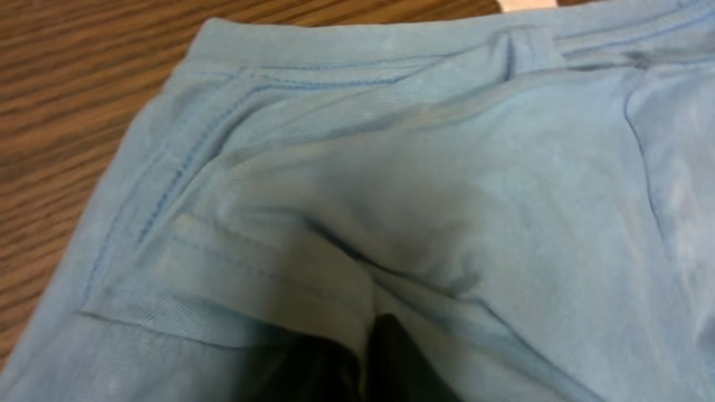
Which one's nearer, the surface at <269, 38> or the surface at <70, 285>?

the surface at <70, 285>

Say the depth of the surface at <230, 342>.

about 0.097 meters

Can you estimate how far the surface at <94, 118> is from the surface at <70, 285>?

about 0.046 meters

